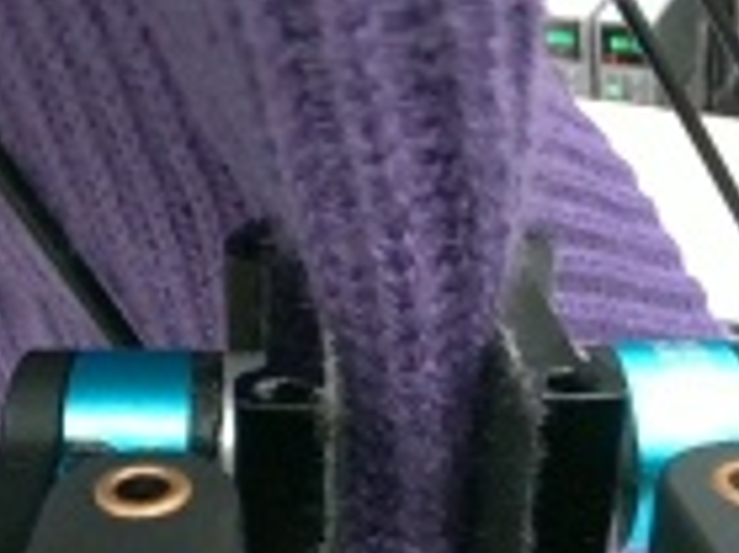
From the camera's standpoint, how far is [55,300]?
0.14m

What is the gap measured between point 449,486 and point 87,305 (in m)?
0.05

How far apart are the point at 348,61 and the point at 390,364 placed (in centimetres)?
2.4

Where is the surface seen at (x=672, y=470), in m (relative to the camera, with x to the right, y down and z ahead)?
(0.019, 0.012, 0.074)

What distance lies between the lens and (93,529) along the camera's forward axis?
0.213 ft

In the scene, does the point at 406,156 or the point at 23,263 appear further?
the point at 23,263

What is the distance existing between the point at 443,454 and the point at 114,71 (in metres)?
0.04

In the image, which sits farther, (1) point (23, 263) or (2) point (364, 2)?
(1) point (23, 263)

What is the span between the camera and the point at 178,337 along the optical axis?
0.12 metres

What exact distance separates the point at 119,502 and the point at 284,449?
0.052 ft

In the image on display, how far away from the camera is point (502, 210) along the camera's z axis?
0.08m

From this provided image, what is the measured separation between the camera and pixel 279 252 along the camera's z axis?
0.303ft

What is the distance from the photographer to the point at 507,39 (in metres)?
0.08

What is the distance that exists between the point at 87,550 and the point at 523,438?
3.4 cm

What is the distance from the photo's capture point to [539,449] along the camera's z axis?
0.269 feet

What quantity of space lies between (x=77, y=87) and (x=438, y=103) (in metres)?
0.04

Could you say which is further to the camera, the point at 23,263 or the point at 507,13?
the point at 23,263

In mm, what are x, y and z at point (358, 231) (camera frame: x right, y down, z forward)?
(-1, -3, 82)

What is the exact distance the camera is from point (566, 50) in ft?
5.36

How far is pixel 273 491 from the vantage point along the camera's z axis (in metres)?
0.08

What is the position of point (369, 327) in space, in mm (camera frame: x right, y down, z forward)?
(0, 4, 86)
